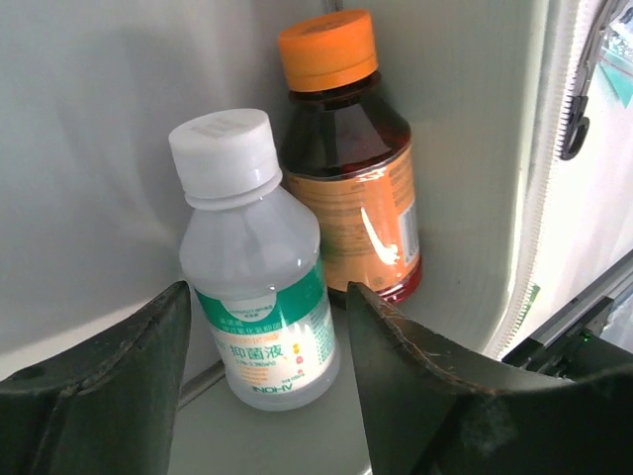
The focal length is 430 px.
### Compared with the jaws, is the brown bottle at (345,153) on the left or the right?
right

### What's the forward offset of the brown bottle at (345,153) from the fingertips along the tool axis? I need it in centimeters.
around 2.1 centimeters

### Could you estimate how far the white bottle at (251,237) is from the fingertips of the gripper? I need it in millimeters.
around 34 millimeters

